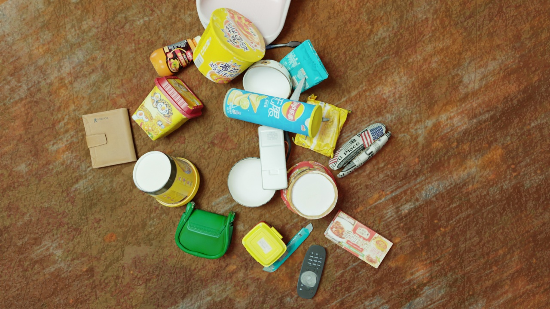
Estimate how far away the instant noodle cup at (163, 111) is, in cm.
90.8
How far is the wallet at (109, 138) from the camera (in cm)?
94.5
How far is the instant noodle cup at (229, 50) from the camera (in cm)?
86.5
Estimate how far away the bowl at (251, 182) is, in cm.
93.5
